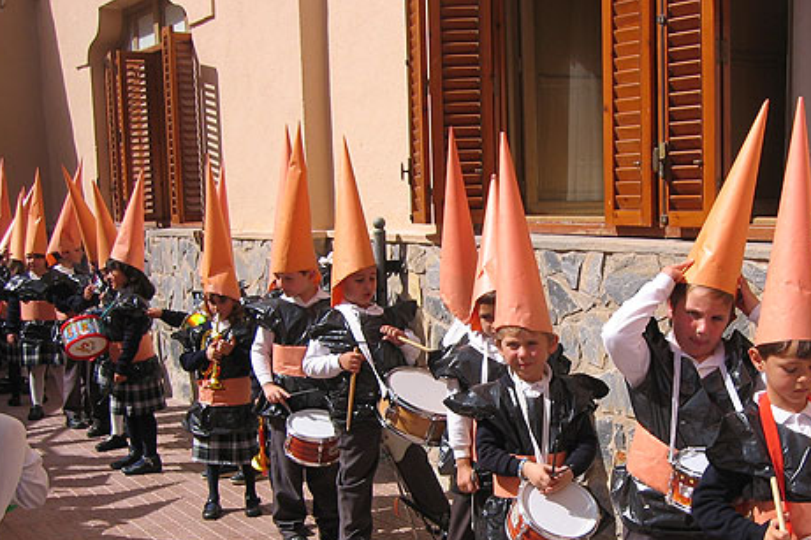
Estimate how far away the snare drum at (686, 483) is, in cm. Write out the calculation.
Endpoints: (700, 448), (677, 509)
True size ≈ 21.8 cm
Size in the image = √((700 - 677)² + (509 - 448)²) = 65 px
Focal length ≈ 1160 px
Depth = focal length × true size / size in the image = 1160 × 21.8 / 65 = 389.0 cm
